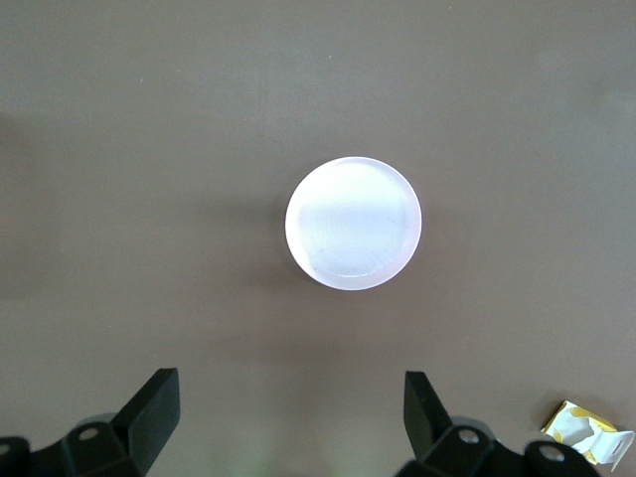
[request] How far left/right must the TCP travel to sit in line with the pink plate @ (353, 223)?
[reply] Best guess: 6.0 centimetres right.
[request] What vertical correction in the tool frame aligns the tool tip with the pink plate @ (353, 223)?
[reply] 4.0 centimetres up.
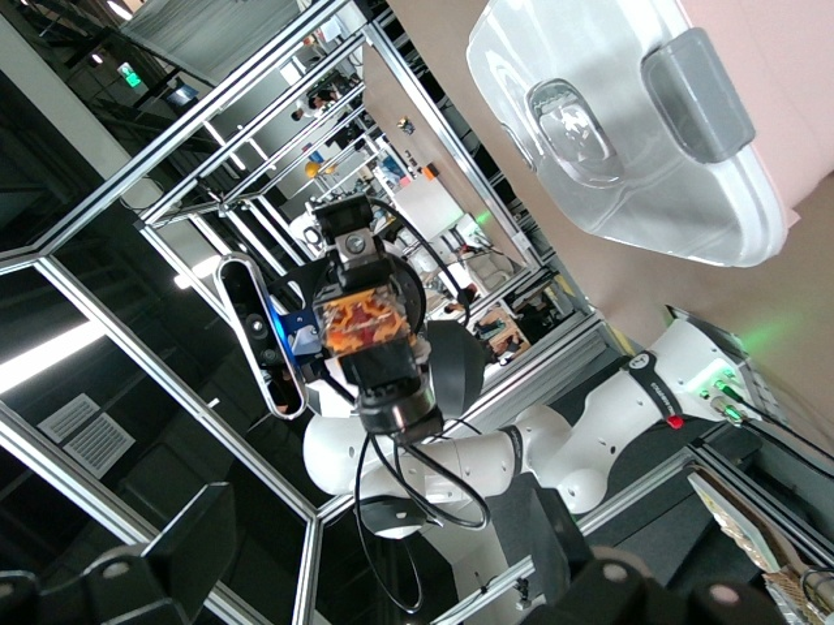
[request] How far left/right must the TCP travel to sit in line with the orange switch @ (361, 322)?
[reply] Best guess: 1.5 centimetres left.
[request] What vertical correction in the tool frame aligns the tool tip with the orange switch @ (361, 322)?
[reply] 4.9 centimetres up.
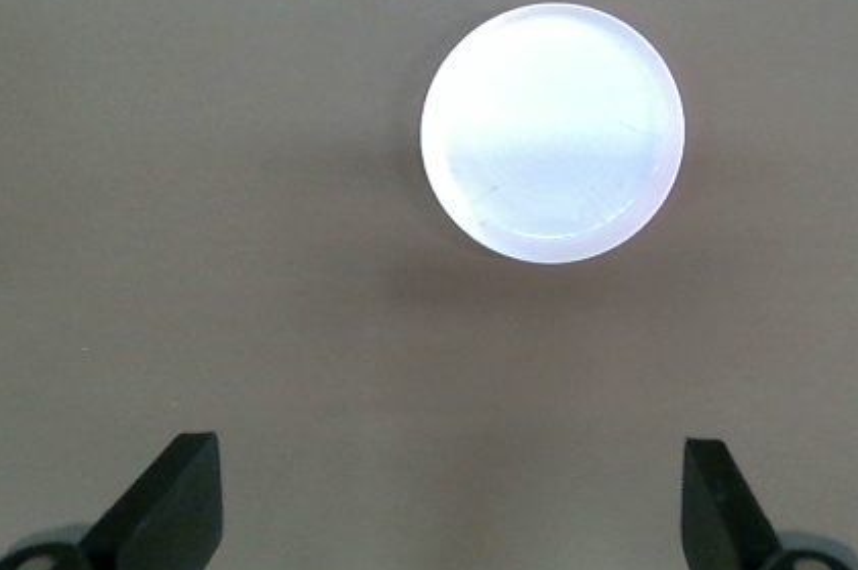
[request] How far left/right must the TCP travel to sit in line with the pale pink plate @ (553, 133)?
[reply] Best guess: 4.5 centimetres right.
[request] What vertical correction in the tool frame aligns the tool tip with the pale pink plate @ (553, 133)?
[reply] 3.9 centimetres up.
